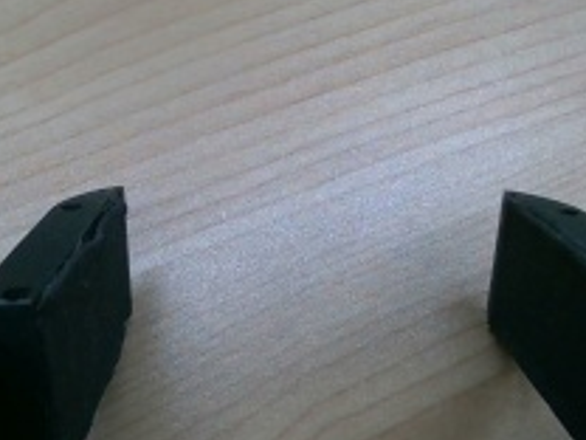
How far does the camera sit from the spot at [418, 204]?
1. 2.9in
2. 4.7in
2
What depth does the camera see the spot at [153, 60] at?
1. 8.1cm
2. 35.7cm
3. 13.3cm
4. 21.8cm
3
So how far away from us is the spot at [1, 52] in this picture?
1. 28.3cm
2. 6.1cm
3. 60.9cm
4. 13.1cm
4
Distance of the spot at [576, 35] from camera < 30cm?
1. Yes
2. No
1
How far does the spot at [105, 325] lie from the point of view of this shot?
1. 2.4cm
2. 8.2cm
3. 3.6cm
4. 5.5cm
2
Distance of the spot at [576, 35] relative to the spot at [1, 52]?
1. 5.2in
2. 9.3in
1
